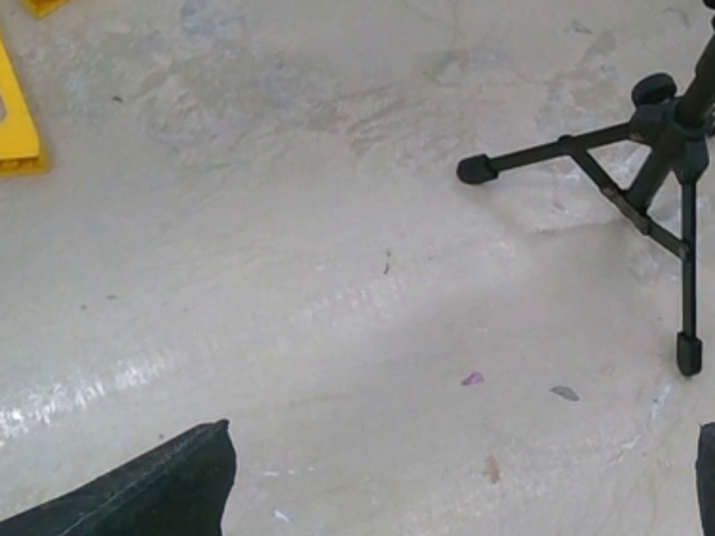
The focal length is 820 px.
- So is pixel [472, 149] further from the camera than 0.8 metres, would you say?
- no
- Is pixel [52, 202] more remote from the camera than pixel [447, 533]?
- yes
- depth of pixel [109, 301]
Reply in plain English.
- Estimated at 0.418 metres.
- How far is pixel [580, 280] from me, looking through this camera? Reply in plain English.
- It's roughly 0.424 metres from the lens.
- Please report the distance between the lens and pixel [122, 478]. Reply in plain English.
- Its depth is about 0.119 metres.
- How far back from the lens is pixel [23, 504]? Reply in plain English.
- About 0.377 metres from the camera.
